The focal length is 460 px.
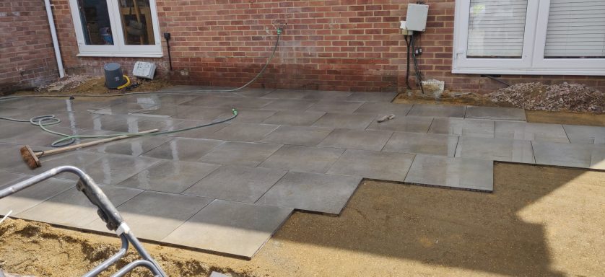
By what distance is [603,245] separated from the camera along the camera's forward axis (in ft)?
7.93

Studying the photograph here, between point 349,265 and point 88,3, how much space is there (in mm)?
7208

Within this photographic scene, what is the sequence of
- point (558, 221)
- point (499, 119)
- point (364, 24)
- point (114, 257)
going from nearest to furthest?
point (114, 257), point (558, 221), point (499, 119), point (364, 24)

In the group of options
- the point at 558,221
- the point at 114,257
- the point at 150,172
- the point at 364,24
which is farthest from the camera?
the point at 364,24

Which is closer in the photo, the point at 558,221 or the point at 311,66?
the point at 558,221

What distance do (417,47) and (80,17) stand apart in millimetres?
5612

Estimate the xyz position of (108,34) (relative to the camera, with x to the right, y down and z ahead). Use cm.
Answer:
(-325, -175, 777)

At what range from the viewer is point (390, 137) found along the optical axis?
172 inches

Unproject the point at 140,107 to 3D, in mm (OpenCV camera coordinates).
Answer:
(-2125, -402, 6074)

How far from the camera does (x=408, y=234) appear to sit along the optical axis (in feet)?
8.60

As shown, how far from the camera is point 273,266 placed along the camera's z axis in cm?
237

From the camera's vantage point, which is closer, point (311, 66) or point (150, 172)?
point (150, 172)

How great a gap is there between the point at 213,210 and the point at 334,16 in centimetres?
393

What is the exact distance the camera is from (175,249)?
2578 mm

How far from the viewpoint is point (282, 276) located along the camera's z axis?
2.29 metres

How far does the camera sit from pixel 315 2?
6.20m

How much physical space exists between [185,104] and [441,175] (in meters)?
3.81

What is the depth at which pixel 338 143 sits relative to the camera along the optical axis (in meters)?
4.25

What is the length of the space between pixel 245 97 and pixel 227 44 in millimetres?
1046

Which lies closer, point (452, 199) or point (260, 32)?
point (452, 199)

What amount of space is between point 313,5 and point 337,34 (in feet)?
1.65

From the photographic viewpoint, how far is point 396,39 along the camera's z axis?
5.94 m

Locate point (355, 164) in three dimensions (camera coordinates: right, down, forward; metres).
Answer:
(0.42, 0.20, 3.70)
